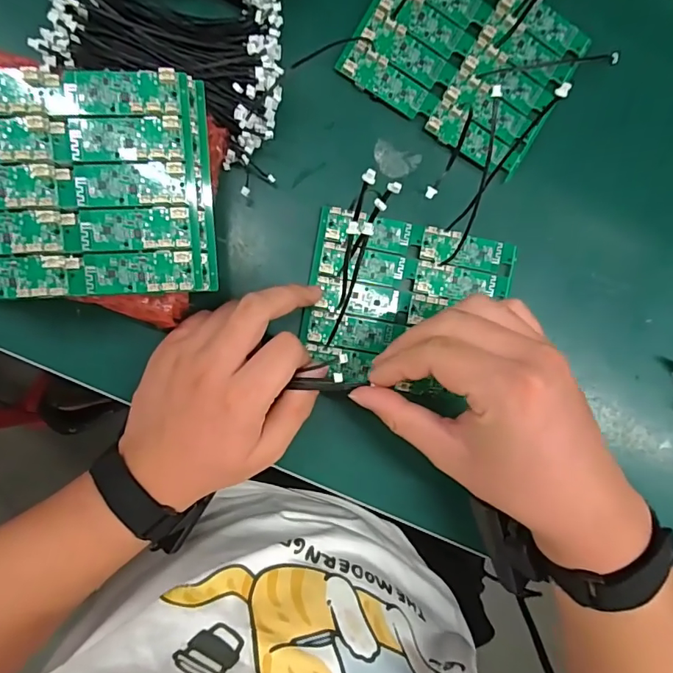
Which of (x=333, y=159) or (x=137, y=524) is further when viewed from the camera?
(x=333, y=159)

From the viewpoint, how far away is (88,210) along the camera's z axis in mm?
265

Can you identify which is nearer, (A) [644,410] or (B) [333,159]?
(B) [333,159]

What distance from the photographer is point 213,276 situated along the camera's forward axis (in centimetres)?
28.7

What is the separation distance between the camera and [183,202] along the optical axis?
0.270 m

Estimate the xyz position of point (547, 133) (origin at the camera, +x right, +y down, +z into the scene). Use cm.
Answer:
(15.3, -14.7, 36.1)

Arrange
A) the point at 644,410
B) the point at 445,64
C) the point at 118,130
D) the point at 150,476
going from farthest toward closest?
1. the point at 644,410
2. the point at 445,64
3. the point at 150,476
4. the point at 118,130

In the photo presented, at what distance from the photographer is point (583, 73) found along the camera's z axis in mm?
361

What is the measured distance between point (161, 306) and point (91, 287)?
40mm

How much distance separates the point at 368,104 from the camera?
34.5cm

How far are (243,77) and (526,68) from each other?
20.1 cm

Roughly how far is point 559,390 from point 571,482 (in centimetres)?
4.7

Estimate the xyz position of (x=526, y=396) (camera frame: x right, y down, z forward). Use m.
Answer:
(0.088, 0.029, 0.227)

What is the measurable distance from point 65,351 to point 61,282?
8.3cm

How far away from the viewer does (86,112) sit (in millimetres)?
260

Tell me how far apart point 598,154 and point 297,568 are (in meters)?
0.386

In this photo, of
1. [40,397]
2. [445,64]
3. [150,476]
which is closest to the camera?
[150,476]

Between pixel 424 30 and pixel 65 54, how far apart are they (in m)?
0.235

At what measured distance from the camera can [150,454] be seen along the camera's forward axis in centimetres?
29.8

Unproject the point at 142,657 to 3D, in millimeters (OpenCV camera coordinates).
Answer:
(-108, 178, 255)

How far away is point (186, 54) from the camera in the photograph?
30.4 centimetres

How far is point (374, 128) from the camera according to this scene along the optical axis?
34.7 centimetres

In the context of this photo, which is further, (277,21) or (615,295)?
(615,295)
